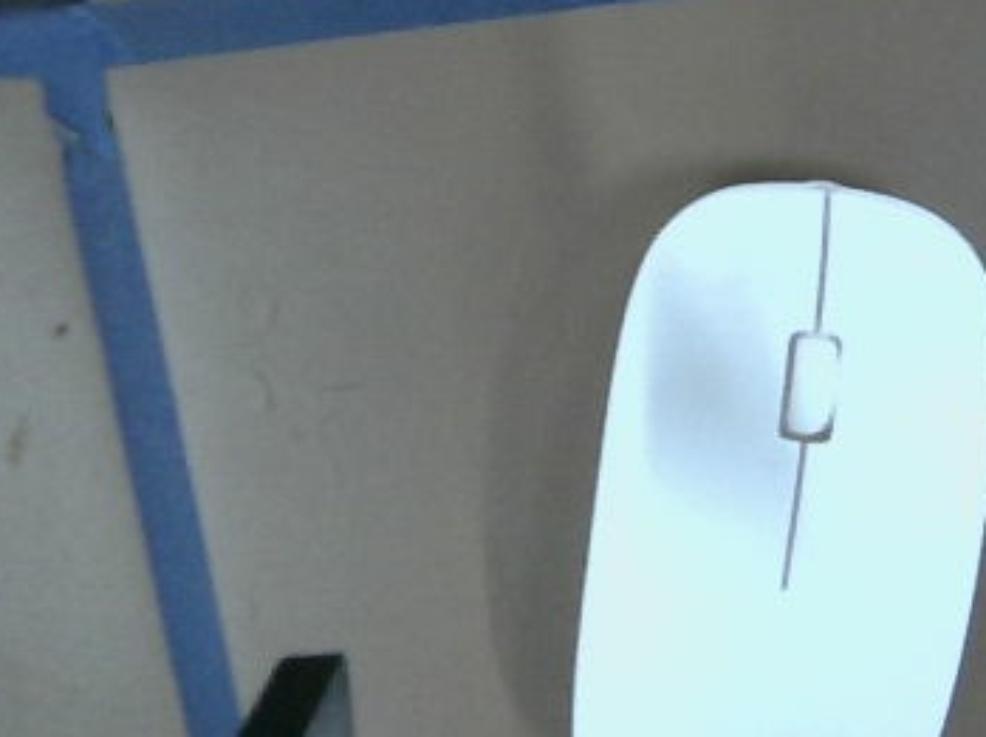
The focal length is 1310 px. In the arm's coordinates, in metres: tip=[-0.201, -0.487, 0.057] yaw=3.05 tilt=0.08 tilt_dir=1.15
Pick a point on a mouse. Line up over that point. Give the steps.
Mouse: at (786, 509)
Spot straight below the gripper: (729, 537)
Error right in the picture: about 0.009 m
Error up in the picture: about 0.004 m
Picture right, in the arm's axes = (cos(yaw), sin(yaw)) = (cos(3.05), sin(3.05)) = (-0.996, 0.091)
Picture up, in the arm's axes = (-sin(yaw), cos(yaw)) = (-0.091, -0.996)
Move = error right * picture right + error up * picture up = 0.009 * (-0.996, 0.091) + 0.004 * (-0.091, -0.996) = (-0.009, -0.003) m
Target = tip + move = (-0.201, -0.487) + (-0.009, -0.003) = (-0.210, -0.490) m
Distance to move = sqrt((-0.009)^2 + (-0.003)^2) = 0.009 m
Already lined up (within 0.02 m)? 0.009 < 0.02, so yes
